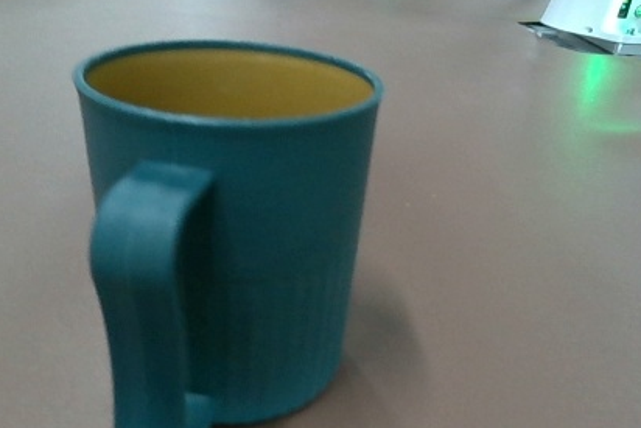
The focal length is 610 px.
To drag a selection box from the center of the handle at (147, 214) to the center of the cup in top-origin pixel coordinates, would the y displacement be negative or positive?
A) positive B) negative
B) negative

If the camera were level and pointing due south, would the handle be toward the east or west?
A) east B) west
A) east

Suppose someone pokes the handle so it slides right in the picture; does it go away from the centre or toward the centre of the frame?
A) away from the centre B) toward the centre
B) toward the centre

